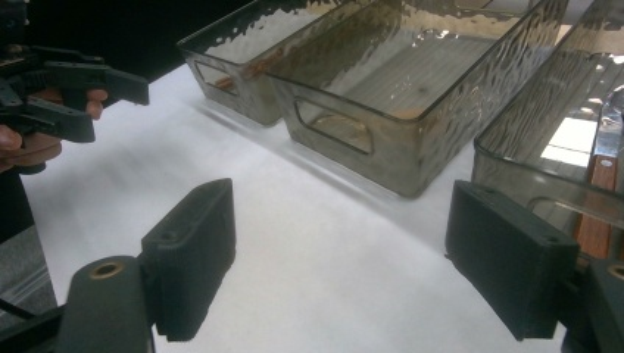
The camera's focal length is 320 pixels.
farther from camera: pixel (25, 286) or the wooden handle @ (604, 172)?
Answer:
Pixel (25, 286)
1.4 inches — is pixel (195, 209) closer than that to the camera? Answer yes or no.
Answer:
No
Is pixel (530, 215) more distant from the camera than 5.9 inches? Answer yes or no.
Answer:
No
distance from pixel (195, 209) to the wooden handle @ (604, 172), in inches?
Answer:
~10.5 inches
Pixel (504, 225) is how far from the camera, in inches?
Answer:
~2.9 inches
